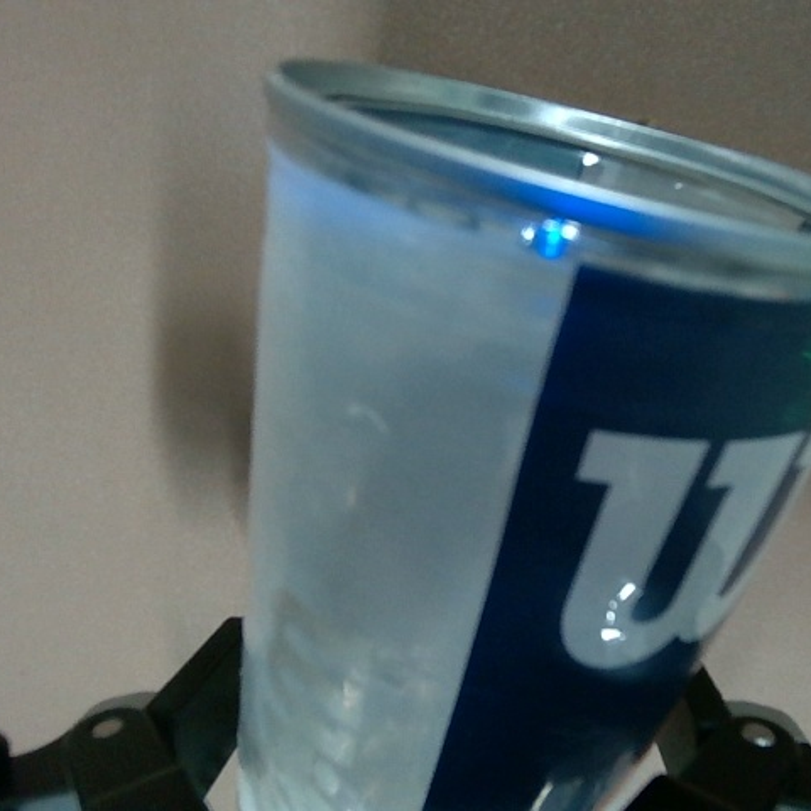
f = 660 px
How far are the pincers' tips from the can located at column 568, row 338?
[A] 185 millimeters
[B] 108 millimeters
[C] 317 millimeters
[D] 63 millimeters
B
